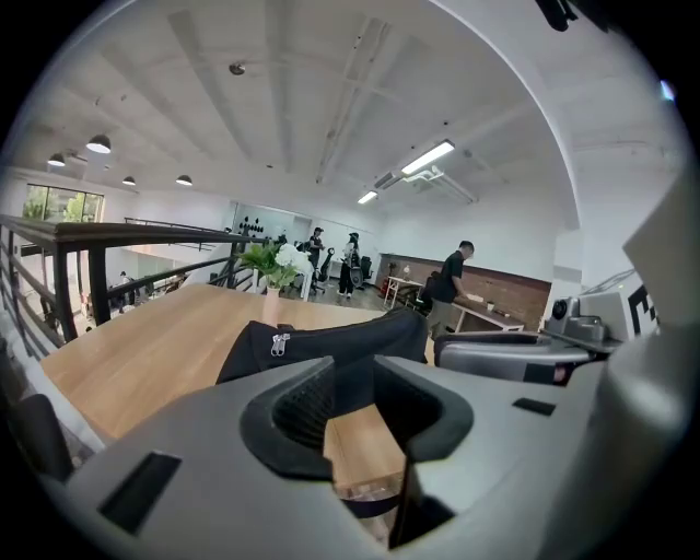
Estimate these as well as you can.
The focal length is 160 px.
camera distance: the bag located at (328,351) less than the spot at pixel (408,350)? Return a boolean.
True
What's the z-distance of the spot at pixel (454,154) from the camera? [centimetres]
About 212.3 centimetres.
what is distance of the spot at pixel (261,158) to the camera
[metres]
About 4.039 metres.
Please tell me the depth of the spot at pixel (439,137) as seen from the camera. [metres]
About 1.989 metres.
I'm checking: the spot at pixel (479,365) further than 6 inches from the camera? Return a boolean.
False
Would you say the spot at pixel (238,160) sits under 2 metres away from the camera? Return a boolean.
False
